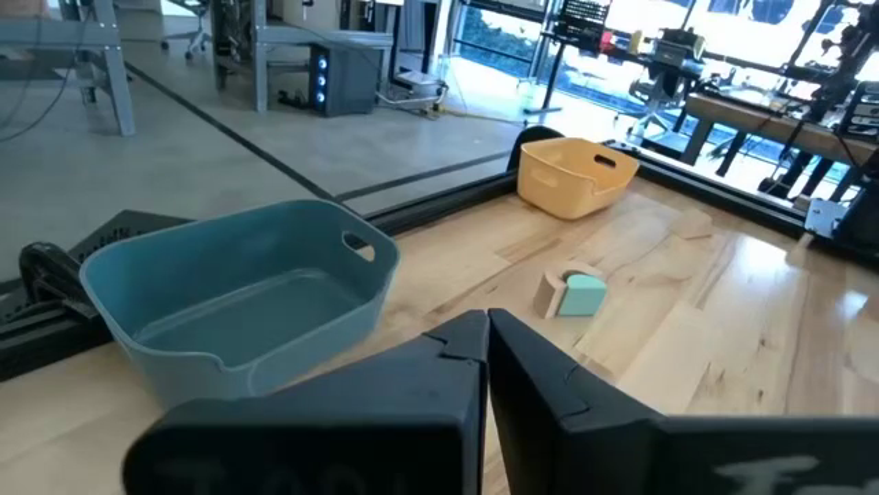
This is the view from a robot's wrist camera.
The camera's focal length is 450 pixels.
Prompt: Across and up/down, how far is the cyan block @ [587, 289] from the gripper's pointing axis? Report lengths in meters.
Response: 0.102 to the right; 0.092 down

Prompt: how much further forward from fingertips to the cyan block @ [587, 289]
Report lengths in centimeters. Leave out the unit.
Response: 22.3

